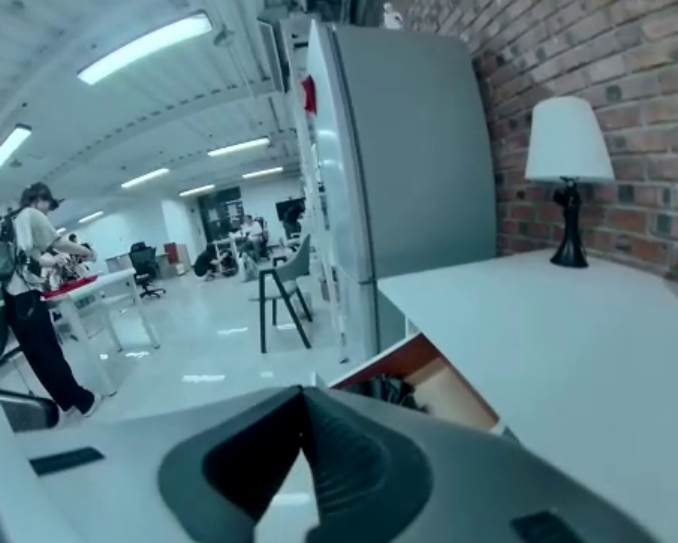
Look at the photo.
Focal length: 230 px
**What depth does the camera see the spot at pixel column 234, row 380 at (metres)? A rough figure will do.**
1.3

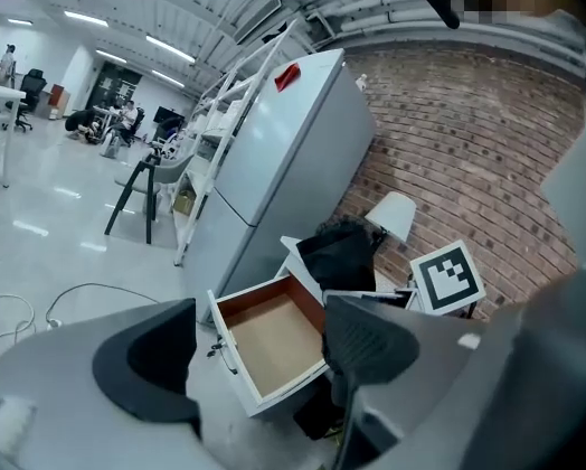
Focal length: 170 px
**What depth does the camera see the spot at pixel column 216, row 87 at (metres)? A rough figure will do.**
2.0

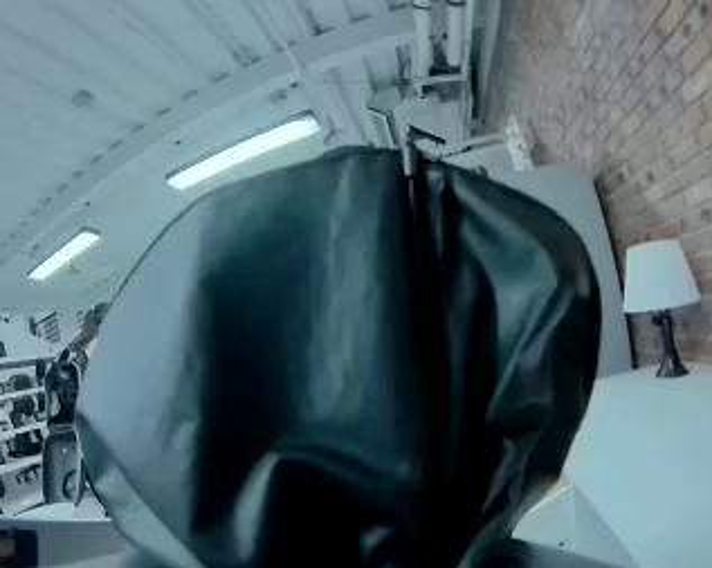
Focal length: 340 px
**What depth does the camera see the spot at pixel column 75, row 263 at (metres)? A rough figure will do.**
3.5

